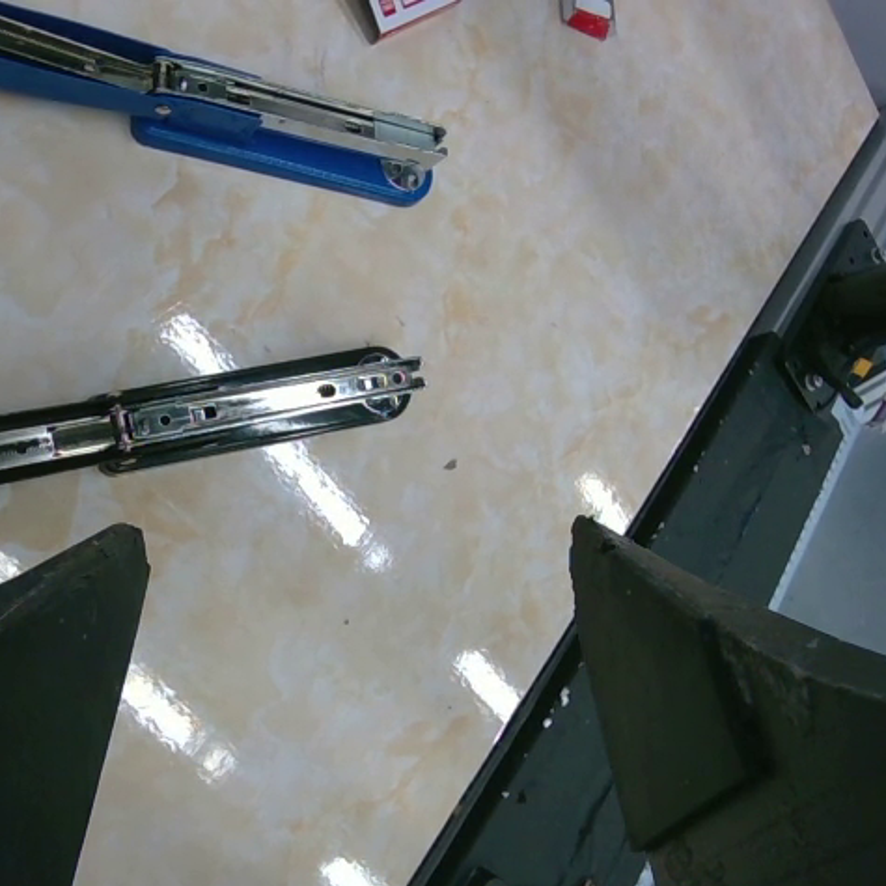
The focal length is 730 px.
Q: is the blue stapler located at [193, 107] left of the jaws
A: Yes
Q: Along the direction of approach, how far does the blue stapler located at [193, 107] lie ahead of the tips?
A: Approx. 0.212 m
